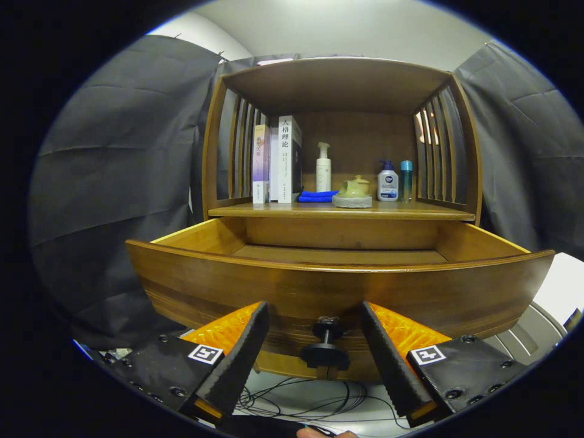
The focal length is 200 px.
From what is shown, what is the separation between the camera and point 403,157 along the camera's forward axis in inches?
22.49

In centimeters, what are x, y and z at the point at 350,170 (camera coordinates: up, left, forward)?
(18.8, -18.9, 62.8)

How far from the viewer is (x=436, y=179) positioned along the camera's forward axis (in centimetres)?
42.5

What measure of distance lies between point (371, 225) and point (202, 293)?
0.37 metres

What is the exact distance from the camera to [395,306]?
12.3 cm

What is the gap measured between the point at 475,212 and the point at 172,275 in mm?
480

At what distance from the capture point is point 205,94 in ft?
3.11

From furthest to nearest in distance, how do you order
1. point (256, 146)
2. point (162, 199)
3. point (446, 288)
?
1. point (162, 199)
2. point (256, 146)
3. point (446, 288)

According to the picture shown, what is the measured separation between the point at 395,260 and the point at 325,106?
576 millimetres

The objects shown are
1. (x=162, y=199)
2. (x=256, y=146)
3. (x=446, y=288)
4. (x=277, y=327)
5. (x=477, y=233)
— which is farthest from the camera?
(x=162, y=199)

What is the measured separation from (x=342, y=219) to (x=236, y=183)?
0.989 ft

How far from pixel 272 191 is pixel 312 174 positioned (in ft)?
0.63

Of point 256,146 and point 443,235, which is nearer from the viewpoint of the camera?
point 443,235

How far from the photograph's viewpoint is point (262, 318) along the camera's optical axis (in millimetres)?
129

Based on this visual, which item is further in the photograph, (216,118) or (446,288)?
(216,118)

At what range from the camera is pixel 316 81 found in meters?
0.39

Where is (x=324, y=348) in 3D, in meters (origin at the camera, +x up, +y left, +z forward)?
(-0.098, -0.018, 0.104)

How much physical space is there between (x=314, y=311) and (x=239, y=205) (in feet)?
1.24

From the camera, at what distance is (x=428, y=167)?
46.6 cm

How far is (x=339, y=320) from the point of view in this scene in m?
0.14

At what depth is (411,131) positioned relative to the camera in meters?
0.54

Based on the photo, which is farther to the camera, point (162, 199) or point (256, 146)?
point (162, 199)

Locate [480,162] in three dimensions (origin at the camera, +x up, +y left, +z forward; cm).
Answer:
(12.6, -33.2, 22.2)
